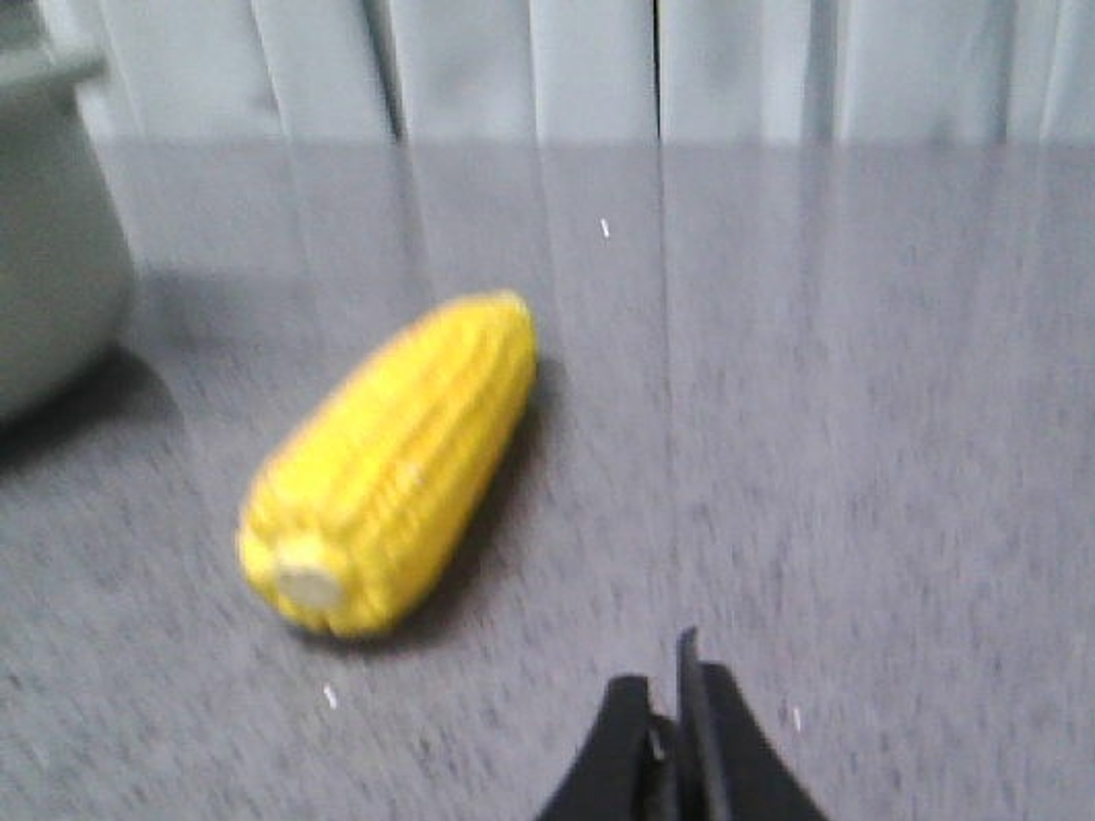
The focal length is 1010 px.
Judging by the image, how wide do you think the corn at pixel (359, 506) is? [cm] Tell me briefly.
Measured across, the corn at pixel (359, 506) comes to 5.5 centimetres.

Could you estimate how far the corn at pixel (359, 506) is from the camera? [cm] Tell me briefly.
The corn at pixel (359, 506) is at a depth of 25.1 centimetres.

